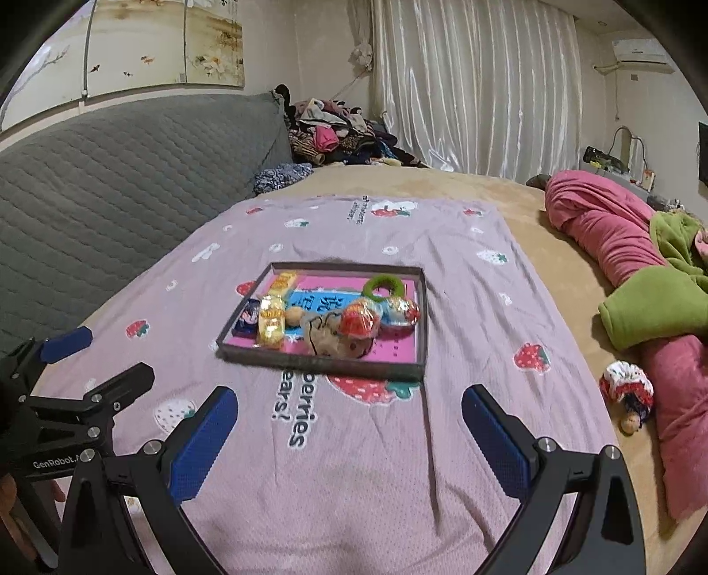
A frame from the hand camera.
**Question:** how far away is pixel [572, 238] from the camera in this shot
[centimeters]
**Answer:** Looks like 65.4 cm.

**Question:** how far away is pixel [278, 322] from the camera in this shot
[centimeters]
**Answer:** Looks like 38.7 cm.

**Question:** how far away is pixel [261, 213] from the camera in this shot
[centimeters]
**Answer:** Looks like 82.8 cm.

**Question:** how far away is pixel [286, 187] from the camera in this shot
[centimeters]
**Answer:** Looks like 121.4 cm.

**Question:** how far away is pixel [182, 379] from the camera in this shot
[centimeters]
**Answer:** Looks like 34.1 cm.

